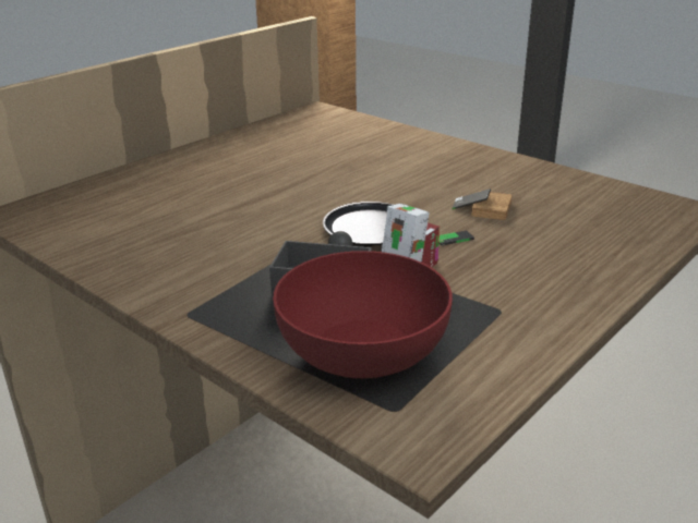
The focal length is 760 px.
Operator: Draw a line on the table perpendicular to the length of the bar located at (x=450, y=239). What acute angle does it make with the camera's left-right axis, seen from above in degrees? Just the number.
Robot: 70
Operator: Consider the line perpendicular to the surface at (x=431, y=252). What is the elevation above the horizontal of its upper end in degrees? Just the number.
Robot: 0
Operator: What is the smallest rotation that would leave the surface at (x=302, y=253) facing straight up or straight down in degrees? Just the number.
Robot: 90
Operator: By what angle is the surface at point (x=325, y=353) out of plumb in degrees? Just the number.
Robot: 8
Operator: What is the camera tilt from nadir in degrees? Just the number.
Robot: 61
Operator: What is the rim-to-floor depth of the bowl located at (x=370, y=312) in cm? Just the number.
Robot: 8.7
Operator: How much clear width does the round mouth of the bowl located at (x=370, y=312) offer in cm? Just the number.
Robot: 22.8
